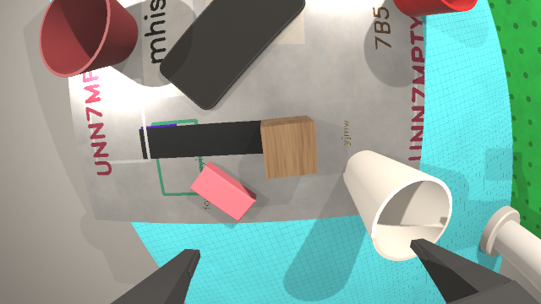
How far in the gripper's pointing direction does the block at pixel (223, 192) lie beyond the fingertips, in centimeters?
Along where the gripper points, the separation between its tips and the block at pixel (223, 192) is 13.9 centimeters.
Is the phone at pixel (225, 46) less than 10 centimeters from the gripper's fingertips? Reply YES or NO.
NO
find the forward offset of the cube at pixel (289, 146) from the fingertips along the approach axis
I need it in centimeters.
Only counting the approach direction, the cube at pixel (289, 146) is forward of the fingertip plane by 11.2 centimeters.
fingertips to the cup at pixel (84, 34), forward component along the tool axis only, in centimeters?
Along the tool axis, the cup at pixel (84, 34) sits beyond the tool tip by 13.0 centimeters.
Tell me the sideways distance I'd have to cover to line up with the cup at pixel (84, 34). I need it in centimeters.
For the fingers to line up with the cup at pixel (84, 34), the hand should shift 22.0 centimeters left.
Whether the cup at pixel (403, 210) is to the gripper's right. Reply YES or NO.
YES
